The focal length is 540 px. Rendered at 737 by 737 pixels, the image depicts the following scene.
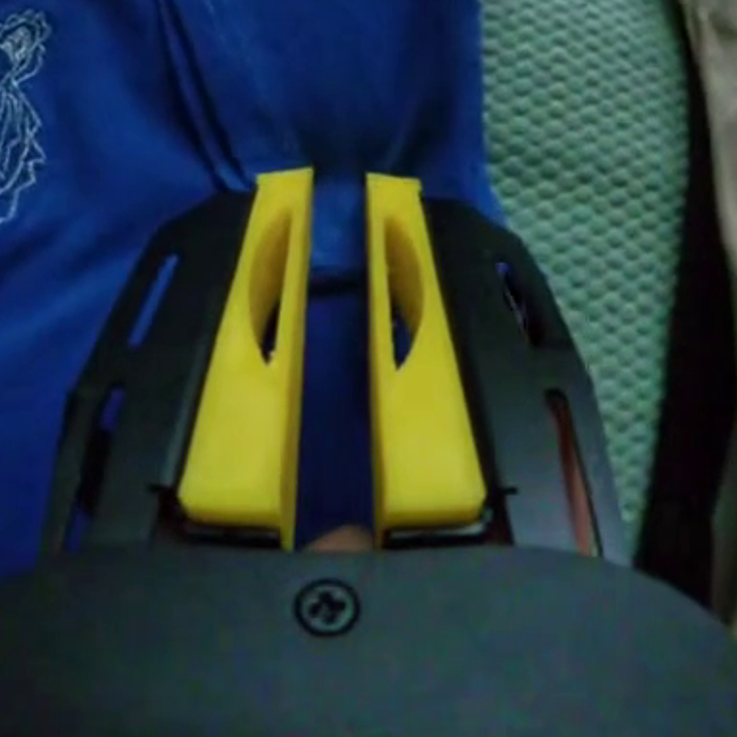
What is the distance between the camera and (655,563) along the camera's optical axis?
189 mm

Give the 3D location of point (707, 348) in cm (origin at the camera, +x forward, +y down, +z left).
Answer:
(18.8, 0.0, -13.0)

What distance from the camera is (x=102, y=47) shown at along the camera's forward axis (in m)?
0.169

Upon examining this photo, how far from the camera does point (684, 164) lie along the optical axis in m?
0.195

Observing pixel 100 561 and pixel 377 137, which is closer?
pixel 100 561

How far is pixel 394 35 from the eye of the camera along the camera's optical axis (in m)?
0.174

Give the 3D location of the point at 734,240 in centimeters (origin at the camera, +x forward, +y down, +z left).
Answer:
(17.0, -3.8, -13.6)

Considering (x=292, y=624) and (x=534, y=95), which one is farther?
(x=534, y=95)

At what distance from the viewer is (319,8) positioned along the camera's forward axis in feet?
0.561

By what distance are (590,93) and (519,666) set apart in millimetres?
211

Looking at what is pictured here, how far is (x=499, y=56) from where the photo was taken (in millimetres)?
187

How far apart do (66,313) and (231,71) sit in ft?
0.351

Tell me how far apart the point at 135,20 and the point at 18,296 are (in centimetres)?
11.7

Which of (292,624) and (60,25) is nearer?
(292,624)

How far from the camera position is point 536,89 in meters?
0.189

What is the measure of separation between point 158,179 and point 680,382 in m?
0.211

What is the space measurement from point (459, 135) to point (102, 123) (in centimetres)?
13.5

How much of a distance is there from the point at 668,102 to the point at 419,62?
4.52 inches

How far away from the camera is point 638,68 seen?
0.191 m

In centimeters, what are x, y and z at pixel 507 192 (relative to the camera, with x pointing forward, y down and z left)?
(19.0, -6.4, -5.3)

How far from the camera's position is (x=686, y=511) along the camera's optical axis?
0.189m
